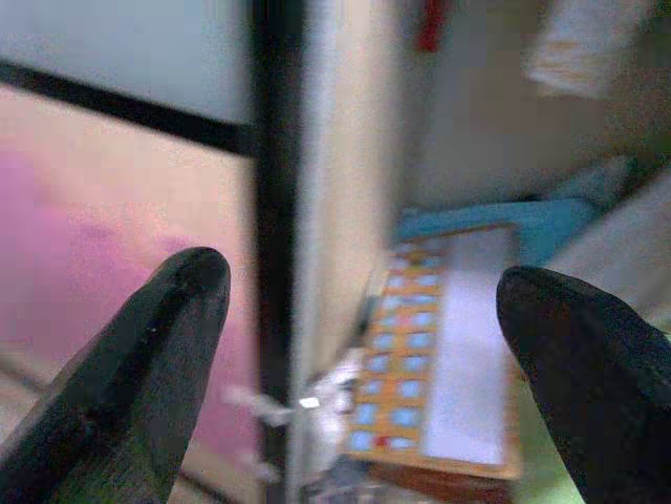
What's the camera's distance to the spot at pixel (284,302)? Roughly is fine. 36 cm
What's the range from the camera to the spot at pixel (369,341)? Roughly is fine. 62 cm
how far between the spot at pixel (115,89) and the spot at pixel (169,371)
Roughly is fine. 29 cm
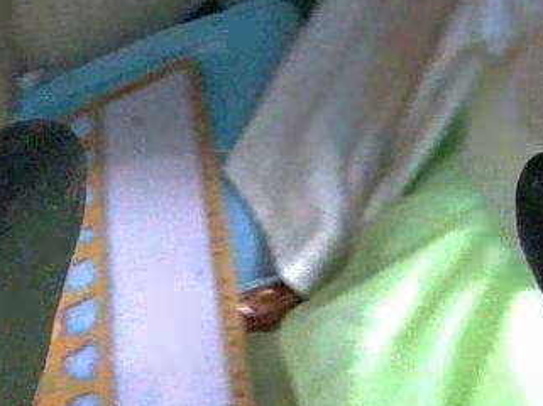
What's the camera's distance to the spot at pixel (256,217)? Roughly is fine. 53 cm
What's the range from the camera to the spot at pixel (171,97)? Roughly is fine. 59 cm
how far between the spot at pixel (405,90) and the spot at pixel (141,73)
Roughly is fine. 28 cm
